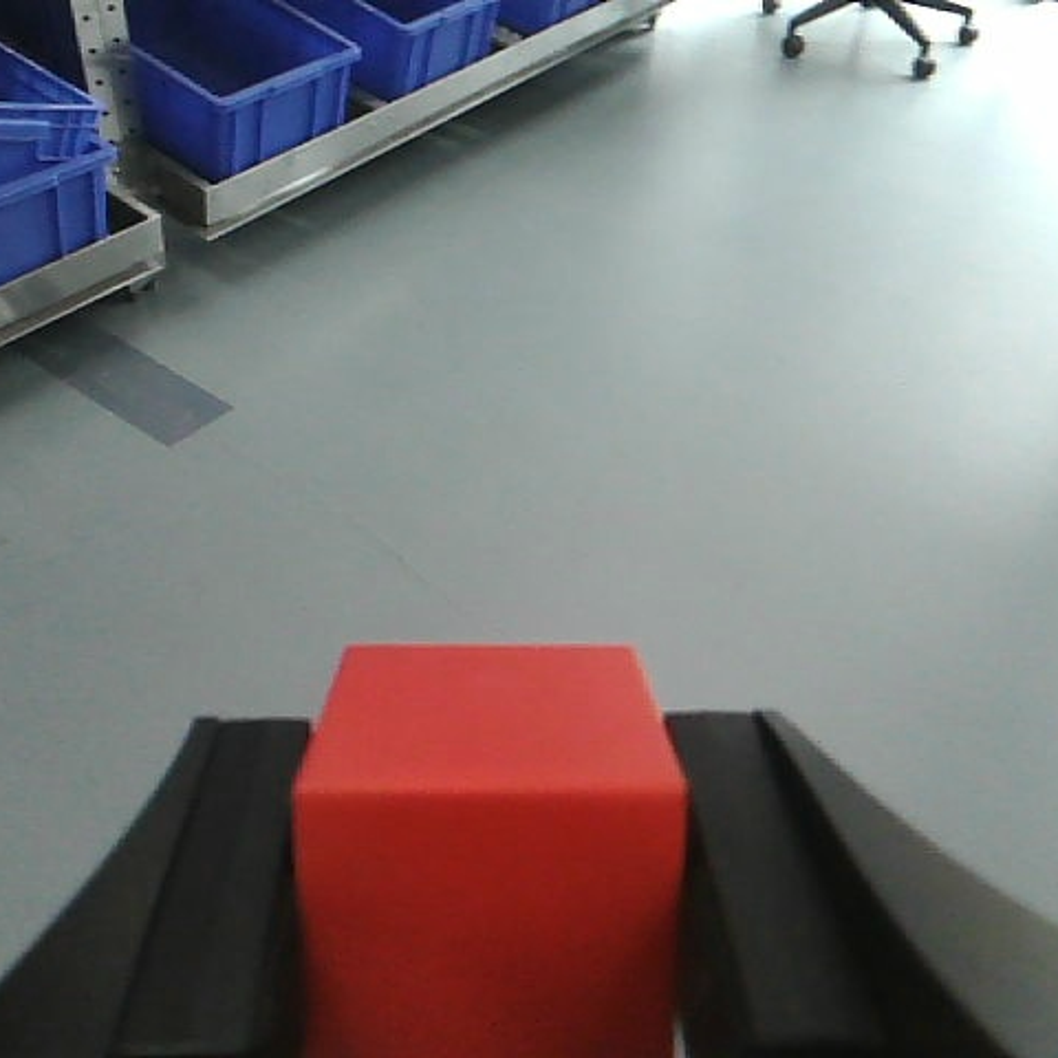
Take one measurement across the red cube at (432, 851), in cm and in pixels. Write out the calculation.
Actual size ≈ 3.7 cm
Edge pixels: (296, 851), (684, 851)
Size in pixels = 684 − 296 = 388 px
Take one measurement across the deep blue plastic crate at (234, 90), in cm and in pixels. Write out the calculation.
Actual size ≈ 36.4 cm
Edge pixels: (139, 90), (347, 90)
Size in pixels = 347 − 139 = 208 px
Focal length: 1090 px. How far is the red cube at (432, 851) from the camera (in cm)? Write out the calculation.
Depth = focal length × actual size ÷ size in pixels = 1090 × 3.7 ÷ 388 = 10.4 cm
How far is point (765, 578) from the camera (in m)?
1.510
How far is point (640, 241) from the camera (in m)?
2.233
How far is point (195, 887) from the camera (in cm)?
9.8
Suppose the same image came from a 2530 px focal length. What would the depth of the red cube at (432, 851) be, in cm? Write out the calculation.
Depth = focal length × actual size ÷ size in pixels = 2530 × 3.7 ÷ 388 = 24.1 cm
